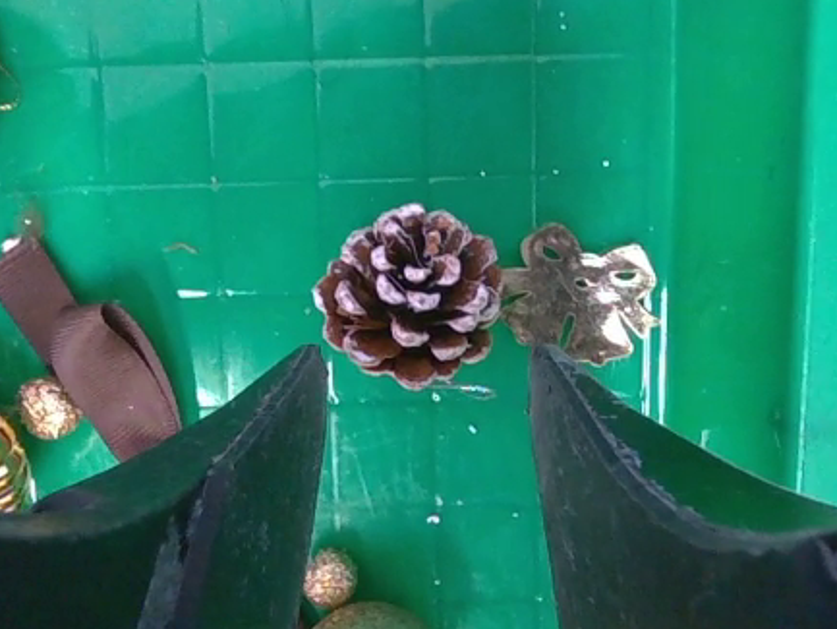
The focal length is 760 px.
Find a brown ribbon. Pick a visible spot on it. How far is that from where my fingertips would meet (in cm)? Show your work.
Where the fingertips would meet: pixel (421, 368), depth ≈ 14.9 cm
Brown ribbon: pixel (99, 353), depth ≈ 17.2 cm
Forward = object depth - fingertip depth = 17.2 - 14.9 = 2.3 cm
Right of the fingertips ≈ -7.4 cm
Down from the fingertips ≈ 0.0 cm
Straight-line distance = sqrt(forward^2 + right^2 + down^2) = sqrt(2.3^2 + (-7.4)^2 + 0.0^2) = 7.7 cm
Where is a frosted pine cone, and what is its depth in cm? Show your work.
Location: (408, 300)
Edge pixels: (343, 249), (490, 347)
Size in pixels = sqrt((490 - 343)^2 + (347 - 249)^2) = 177 px
True size ≈ 3.7 cm
Depth = focal length * true size / size in pixels = 760 * 3.7 / 177 = 15.9 cm
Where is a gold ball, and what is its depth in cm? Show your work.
Location: (331, 579)
Edge pixels: (330, 548), (330, 608)
Size in pixels = 608 - 548 = 60 px
True size ≈ 1.5 cm
Depth = focal length * true size / size in pixels = 760 * 1.5 / 60 = 19.0 cm
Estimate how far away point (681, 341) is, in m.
0.182
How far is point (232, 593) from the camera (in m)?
0.081
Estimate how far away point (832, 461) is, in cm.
13.0
